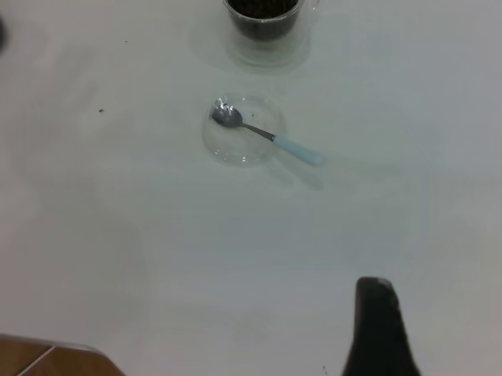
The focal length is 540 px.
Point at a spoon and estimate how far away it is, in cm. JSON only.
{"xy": [225, 113], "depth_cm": 56.9}
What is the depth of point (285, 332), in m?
0.457
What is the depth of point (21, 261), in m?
0.489
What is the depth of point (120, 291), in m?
0.475
